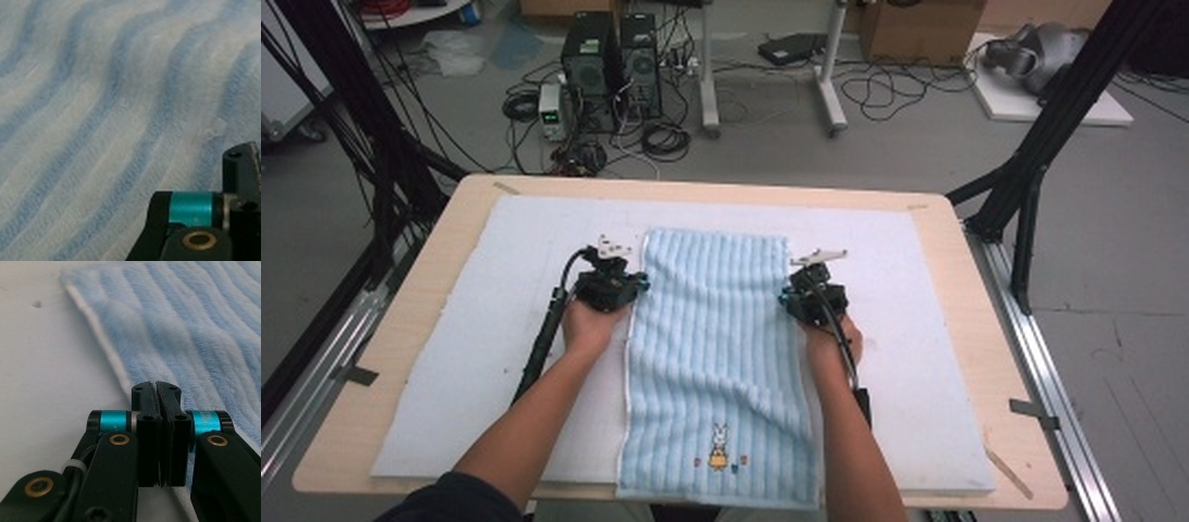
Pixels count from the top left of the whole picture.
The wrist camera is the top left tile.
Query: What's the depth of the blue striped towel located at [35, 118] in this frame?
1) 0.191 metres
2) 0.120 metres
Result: 2
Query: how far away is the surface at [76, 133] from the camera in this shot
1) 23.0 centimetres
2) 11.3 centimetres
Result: 2
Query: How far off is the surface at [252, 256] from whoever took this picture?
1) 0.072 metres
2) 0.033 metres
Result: 1
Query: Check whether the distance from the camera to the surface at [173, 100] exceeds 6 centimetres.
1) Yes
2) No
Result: 1
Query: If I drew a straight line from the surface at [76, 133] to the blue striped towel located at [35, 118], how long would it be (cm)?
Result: 1.4 centimetres
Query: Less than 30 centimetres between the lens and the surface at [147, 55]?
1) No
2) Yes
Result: 2
